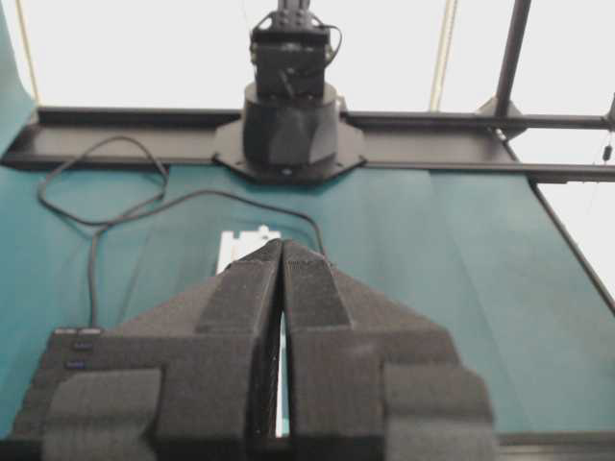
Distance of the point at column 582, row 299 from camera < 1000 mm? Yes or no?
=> Yes.
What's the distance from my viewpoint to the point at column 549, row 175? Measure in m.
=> 0.807 m.
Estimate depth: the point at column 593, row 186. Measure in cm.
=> 79.5 cm.
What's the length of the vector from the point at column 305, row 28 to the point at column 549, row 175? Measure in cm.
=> 38.0 cm.
